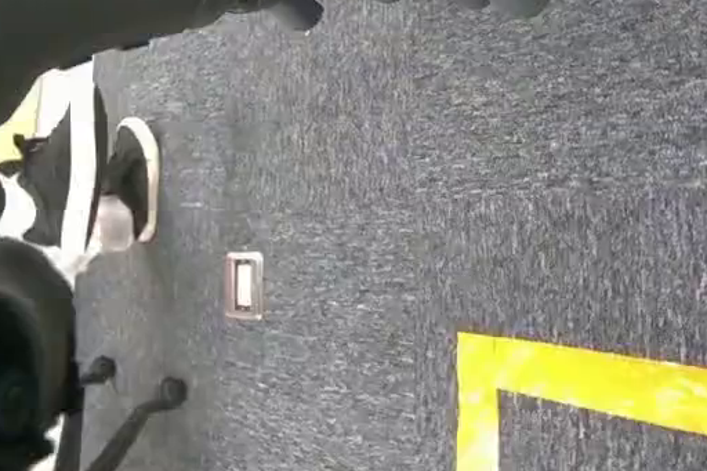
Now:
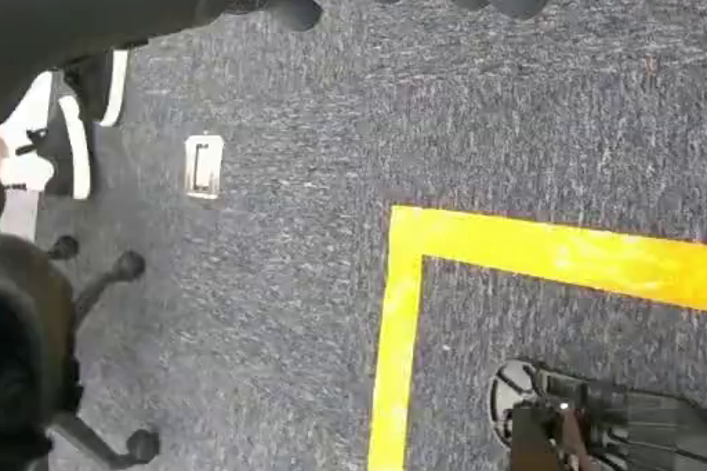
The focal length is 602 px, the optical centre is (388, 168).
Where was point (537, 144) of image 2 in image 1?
[621, 267]
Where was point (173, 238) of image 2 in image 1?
[215, 361]
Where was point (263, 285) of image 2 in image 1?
[317, 417]
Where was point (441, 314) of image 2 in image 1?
[526, 459]
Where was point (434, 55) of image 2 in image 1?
[490, 169]
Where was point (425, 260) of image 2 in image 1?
[502, 395]
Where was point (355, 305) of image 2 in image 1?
[424, 444]
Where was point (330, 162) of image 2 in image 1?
[383, 282]
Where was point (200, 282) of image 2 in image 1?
[248, 411]
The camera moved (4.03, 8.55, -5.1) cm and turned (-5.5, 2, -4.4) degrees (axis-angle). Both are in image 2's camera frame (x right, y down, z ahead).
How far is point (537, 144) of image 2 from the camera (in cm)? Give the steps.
In image 1: (621, 267)
Lens distortion: small
Corrected for the turn = (621, 267) rotated by (5.5, -2, 4.4) degrees = (589, 224)
Disparity in y = 224 − 144 = 80 px
Pixels from centre = 224 − 168 = 56 px
Depth = (focal length × move down − pixels from centre × move ahead) / disparity = (602 × 8.55 − 56 × (-5.1)) / 80 = (5147.1 − (-285.6)) / 80 = 5432.7 / 80 = 67.9 cm
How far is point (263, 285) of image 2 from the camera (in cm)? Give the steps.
In image 1: (317, 417)
Lens distortion: small
Corrected for the turn = (317, 417) rotated by (5.5, -2, 4.4) degrees = (282, 346)
Disparity in y = 346 − 285 = 61 px
Pixels from centre = 346 − 168 = 178 px
Depth = (focal length × move down − pixels from centre × move ahead) / disparity = (602 × 8.55 − 178 × (-5.1)) / 61 = (5147.1 − (-907.8)) / 61 = 6054.9 / 61 = 99.3 cm
